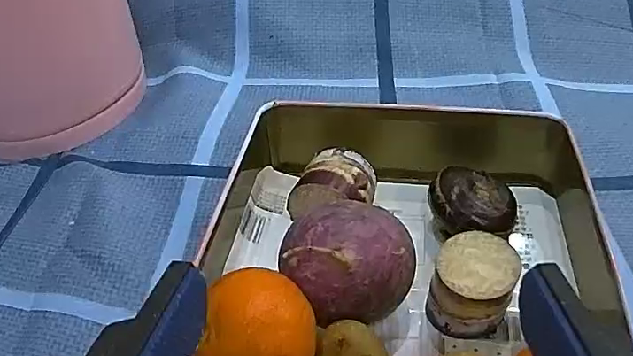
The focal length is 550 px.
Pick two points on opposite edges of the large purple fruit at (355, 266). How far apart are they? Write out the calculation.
Actual size ~ 4.8 cm
Endpoints: (311, 208), (391, 313)
Size in pixels = sqrt((391 - 311)**2 + (313 - 208)**2) = 132 px
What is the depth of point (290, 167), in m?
0.288
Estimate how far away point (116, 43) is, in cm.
32.6
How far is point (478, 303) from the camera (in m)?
0.189
